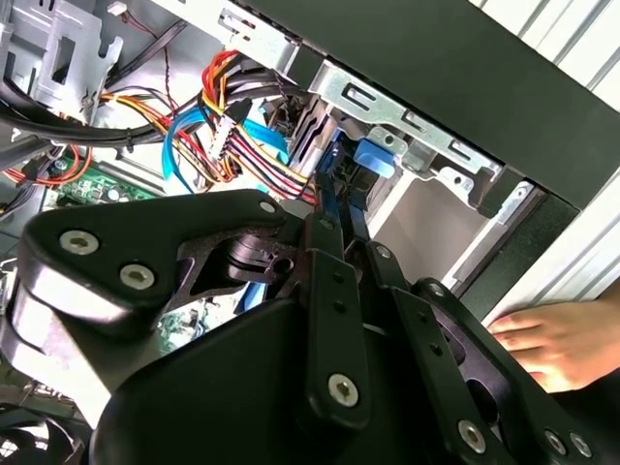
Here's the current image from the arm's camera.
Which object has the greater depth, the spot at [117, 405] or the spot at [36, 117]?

The spot at [36, 117]

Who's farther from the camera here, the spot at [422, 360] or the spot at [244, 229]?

The spot at [244, 229]

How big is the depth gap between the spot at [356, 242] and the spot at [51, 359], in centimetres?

Roughly 5.7 centimetres

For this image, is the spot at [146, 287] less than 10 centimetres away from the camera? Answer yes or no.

Yes

